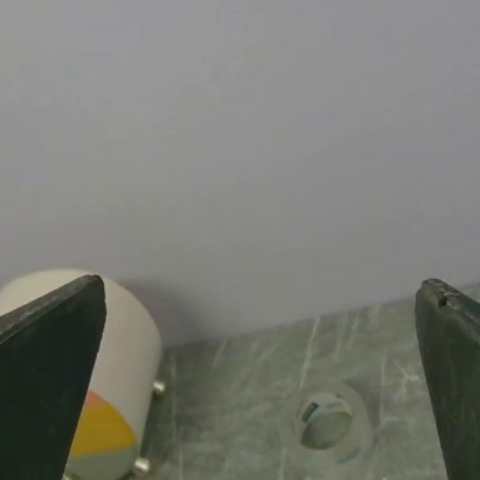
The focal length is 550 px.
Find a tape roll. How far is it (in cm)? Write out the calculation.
Pixel: (324, 424)
Opposite edges: (282, 444), (367, 416)
Apparent size = √((367 - 282)² + (444 - 416)²) = 89 px
Physical size ≈ 11.1 cm
Distance = focal length × physical size / apparent size = 550 × 11.1 / 89 = 68.6 cm
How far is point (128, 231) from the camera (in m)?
0.765
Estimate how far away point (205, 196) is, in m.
0.729
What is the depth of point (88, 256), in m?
0.792
